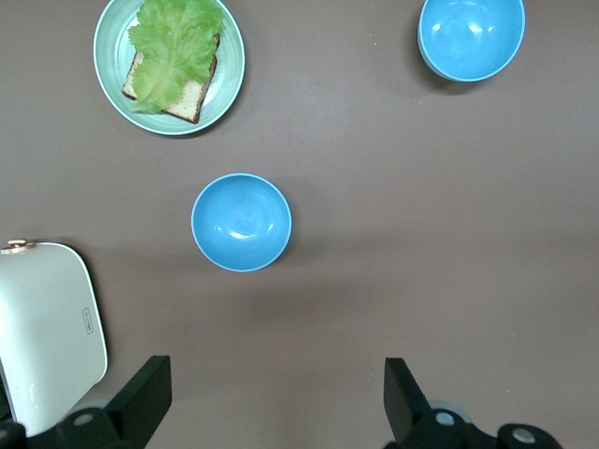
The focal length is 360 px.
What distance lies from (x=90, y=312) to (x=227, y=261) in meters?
0.218

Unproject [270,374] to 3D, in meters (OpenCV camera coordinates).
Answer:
(-0.050, 0.234, 0.579)

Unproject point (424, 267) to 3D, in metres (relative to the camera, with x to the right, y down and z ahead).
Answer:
(0.187, 0.059, 0.555)

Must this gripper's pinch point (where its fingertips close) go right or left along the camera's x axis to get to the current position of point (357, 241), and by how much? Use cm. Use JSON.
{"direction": "right", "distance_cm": 9.2}

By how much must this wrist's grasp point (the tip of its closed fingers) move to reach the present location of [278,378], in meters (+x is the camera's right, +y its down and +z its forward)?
(-0.028, 0.178, 0.416)

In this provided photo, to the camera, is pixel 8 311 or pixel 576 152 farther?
pixel 576 152

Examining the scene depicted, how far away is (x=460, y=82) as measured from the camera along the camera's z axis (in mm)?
512

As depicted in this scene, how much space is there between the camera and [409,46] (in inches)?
19.81

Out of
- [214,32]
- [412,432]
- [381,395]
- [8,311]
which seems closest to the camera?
[412,432]

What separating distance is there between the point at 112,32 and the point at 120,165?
0.578 ft

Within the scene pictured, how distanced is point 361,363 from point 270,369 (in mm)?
145

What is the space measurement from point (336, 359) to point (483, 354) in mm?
237

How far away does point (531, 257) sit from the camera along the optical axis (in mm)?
555

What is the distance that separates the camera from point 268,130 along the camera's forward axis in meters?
0.518

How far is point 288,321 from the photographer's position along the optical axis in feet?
1.853

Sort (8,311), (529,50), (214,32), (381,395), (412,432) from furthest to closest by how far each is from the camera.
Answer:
(381,395), (529,50), (214,32), (8,311), (412,432)

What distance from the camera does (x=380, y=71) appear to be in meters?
0.508

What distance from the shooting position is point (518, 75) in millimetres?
511

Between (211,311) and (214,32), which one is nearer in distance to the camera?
(214,32)

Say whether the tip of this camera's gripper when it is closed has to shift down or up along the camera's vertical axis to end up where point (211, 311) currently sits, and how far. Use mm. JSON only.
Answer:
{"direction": "down", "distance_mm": 65}

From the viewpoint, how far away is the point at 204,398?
0.584 meters

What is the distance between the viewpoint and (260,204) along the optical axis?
51.9cm

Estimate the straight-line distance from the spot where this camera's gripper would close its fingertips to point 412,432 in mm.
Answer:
77

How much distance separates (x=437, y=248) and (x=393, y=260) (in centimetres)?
6.9

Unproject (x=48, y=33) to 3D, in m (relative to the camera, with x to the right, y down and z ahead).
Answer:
(-0.348, -0.267, 0.492)

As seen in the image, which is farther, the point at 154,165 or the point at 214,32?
the point at 154,165

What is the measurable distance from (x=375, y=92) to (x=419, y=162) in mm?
119
